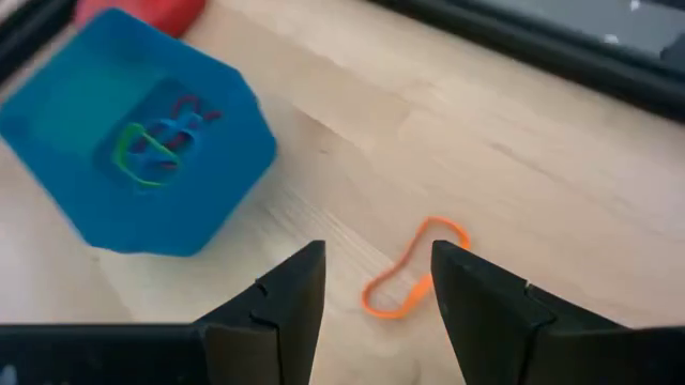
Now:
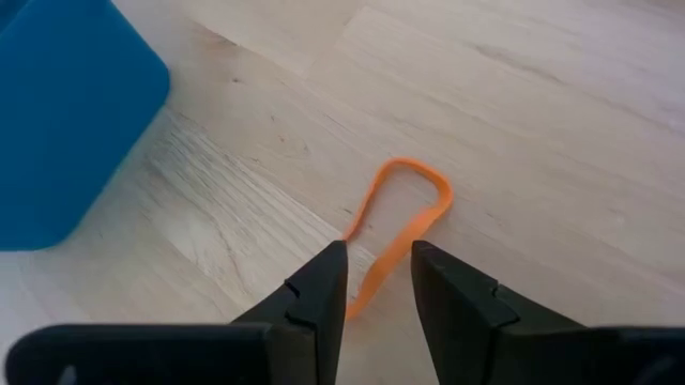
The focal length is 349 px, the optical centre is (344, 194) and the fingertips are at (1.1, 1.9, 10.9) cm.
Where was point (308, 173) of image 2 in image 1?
[372, 220]
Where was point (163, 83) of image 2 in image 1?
[272, 150]
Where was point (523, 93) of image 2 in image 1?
[523, 180]
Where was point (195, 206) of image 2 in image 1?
[292, 236]
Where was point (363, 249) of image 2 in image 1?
[409, 275]
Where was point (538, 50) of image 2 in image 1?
[534, 151]
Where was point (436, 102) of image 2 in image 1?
[462, 179]
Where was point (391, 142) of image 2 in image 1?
[430, 204]
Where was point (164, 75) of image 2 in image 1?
[273, 144]
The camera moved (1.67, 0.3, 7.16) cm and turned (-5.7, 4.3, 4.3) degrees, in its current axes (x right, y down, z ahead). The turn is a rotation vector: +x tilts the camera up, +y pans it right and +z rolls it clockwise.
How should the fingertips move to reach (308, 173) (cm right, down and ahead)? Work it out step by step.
Same point in image 1: (372, 220)
Lens distortion: small
Without the rotation = (372, 220) rotated by (5.7, -4.3, -4.3) degrees = (346, 184)
Parallax in x = 346 − 308 = 38 px
Pixels from centre = 346 − 344 = 2 px
Depth = (focal length × move right − pixels from centre × move ahead) / parallax = (349 × 1.67 − 2 × 7.16) / 38 = (582.83 − 14.32) / 38 = 568.51 / 38 = 15.0 cm
Right of the camera = (x − centre x) × depth / focal length = (308 − 344) × 15.0 / 349 = -1.5 cm
Down from the camera = (y − centre y) × depth / focal length = (173 − 194) × 15.0 / 349 = -0.9 cm
Offset = (right, down, depth) − fingertips = (-1.5, -0.9, 15.0) − (1.1, 1.9, 10.9) = (-2.6, -2.8, 4.1) cm
Between the fingers? no
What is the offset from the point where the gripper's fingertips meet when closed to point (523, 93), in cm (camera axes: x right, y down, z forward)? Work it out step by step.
Same point in image 1: (523, 180)
Lens distortion: small
Without the rotation = (523, 180) rotated by (5.7, -4.3, -4.3) degrees = (490, 134)
Parallax in y = 134 − 93 = 41 px
Pixels from centre = 134 − 194 = -60 px
Depth = (focal length × move down − pixels from centre × move ahead) / parallax = (349 × 0.3 − (-60) × 7.16) / 41 = (104.7 − (-429.6)) / 41 = 534.3 / 41 = 13.0 cm
Right of the camera = (x − centre x) × depth / focal length = (523 − 344) × 13.0 / 349 = 6.7 cm
Down from the camera = (y − centre y) × depth / focal length = (93 − 194) × 13.0 / 349 = -3.8 cm
Offset = (right, down, depth) − fingertips = (6.7, -3.8, 13.0) − (1.1, 1.9, 10.9) = (5.6, -5.7, 2.1) cm
Between the fingers? no
